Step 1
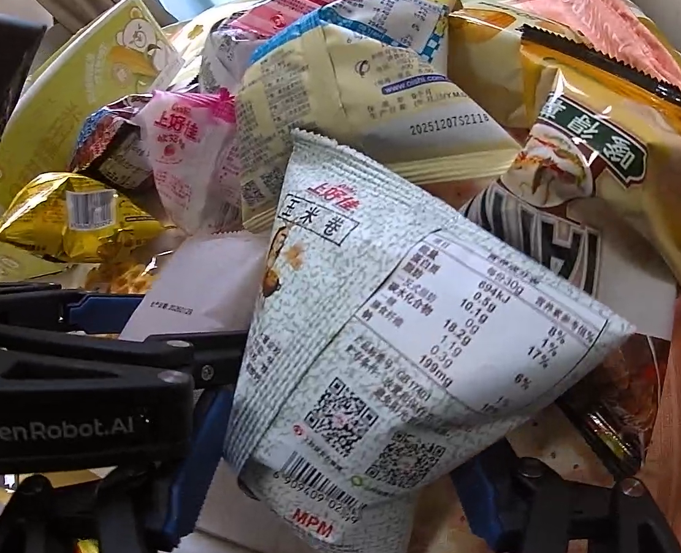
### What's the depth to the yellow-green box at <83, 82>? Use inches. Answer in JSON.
{"answer_in": 9.2}

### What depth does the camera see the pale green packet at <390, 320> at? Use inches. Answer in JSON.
{"answer_in": 2.8}

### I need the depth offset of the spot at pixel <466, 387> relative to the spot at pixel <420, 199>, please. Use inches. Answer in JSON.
{"answer_in": -0.8}

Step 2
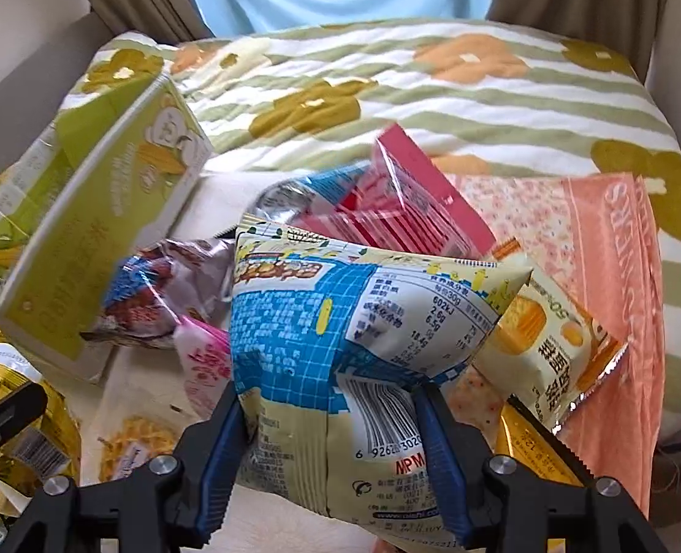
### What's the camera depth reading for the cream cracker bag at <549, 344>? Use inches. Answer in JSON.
{"answer_in": 6.7}

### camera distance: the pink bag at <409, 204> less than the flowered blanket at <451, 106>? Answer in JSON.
{"answer": true}

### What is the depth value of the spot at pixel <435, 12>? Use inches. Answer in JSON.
{"answer_in": 43.3}

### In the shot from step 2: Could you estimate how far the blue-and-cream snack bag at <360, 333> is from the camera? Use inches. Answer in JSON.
{"answer_in": 3.8}

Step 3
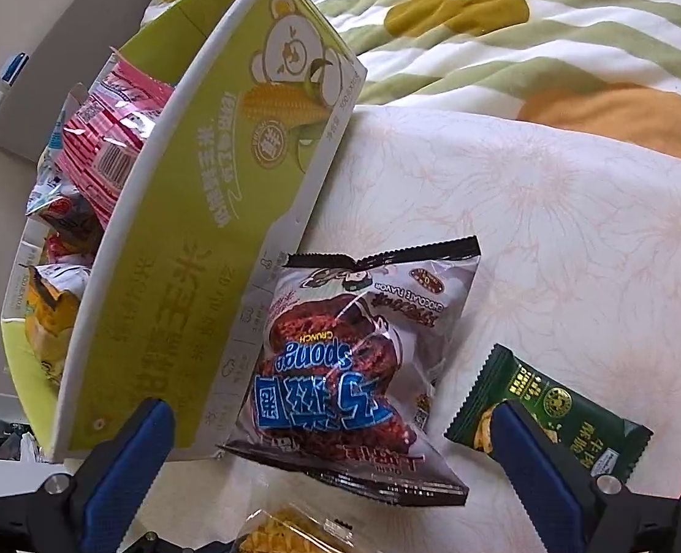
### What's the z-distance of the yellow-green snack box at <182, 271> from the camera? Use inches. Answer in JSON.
{"answer_in": 6.4}

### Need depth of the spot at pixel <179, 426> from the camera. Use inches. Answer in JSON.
{"answer_in": 7.0}

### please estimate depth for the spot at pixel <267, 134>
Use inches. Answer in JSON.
{"answer_in": 7.3}

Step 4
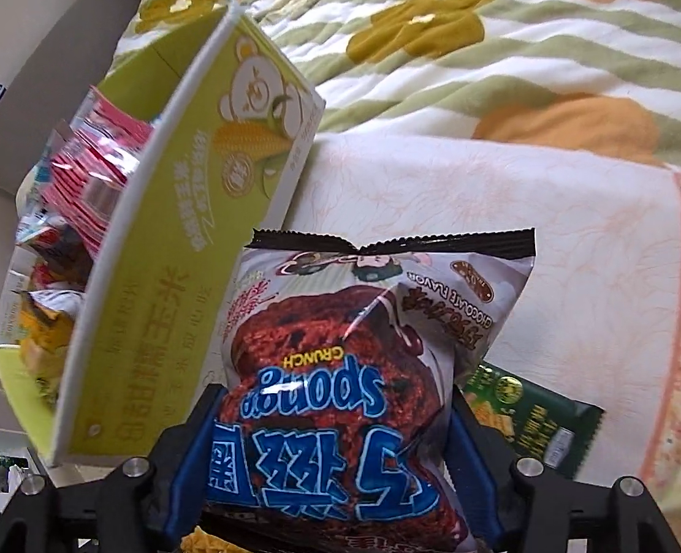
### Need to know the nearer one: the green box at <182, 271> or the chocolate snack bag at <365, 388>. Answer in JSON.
{"answer": "chocolate snack bag"}

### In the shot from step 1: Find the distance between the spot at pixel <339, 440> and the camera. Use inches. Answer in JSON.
{"answer_in": 2.8}

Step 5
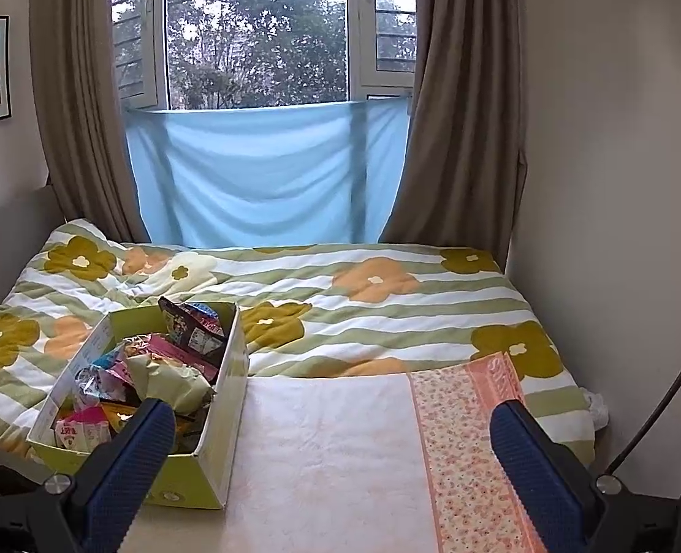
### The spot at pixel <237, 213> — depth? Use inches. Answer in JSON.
{"answer_in": 66.4}

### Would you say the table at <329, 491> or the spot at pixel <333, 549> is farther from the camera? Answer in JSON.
{"answer": "table at <329, 491>"}

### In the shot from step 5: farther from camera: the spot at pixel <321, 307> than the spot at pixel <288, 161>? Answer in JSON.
{"answer": false}

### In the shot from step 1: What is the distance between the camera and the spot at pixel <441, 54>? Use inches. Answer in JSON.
{"answer_in": 4.8}

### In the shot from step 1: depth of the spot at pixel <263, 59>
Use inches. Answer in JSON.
{"answer_in": 4.6}

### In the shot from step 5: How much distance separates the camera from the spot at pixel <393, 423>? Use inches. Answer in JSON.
{"answer_in": 20.3}

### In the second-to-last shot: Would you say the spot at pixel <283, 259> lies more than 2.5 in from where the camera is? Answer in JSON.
{"answer": true}

